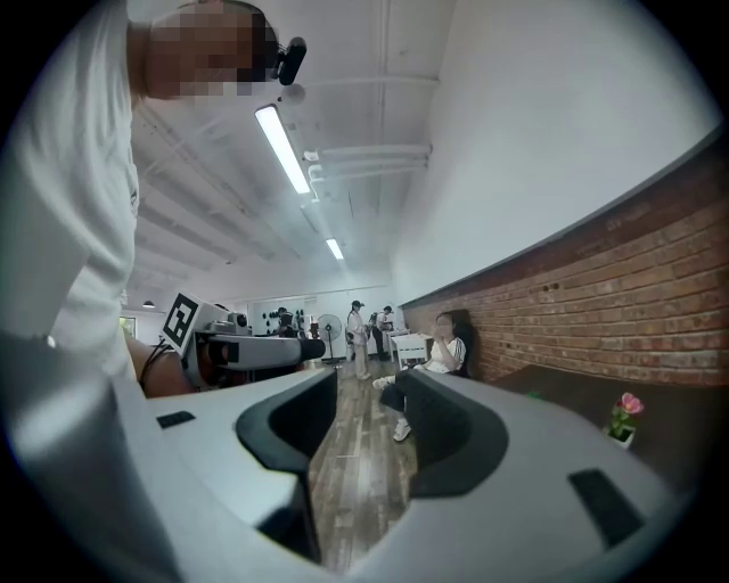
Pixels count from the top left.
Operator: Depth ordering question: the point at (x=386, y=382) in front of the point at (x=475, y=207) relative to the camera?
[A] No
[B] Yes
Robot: A
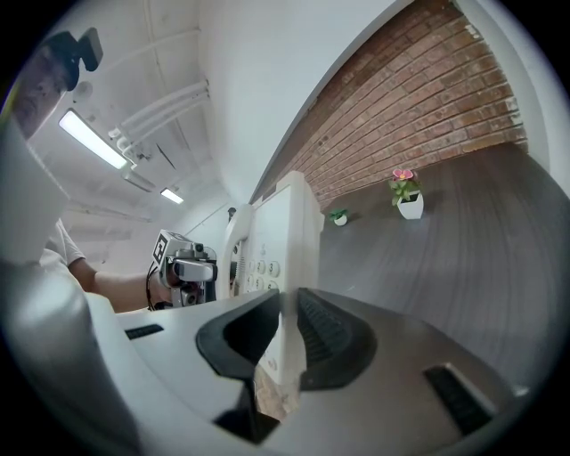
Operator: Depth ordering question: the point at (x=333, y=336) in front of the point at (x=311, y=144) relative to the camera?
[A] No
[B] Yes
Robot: B
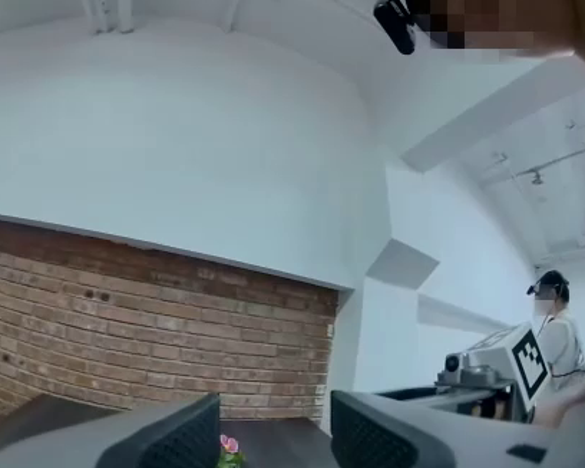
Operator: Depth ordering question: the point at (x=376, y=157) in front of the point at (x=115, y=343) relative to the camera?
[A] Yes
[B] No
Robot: B
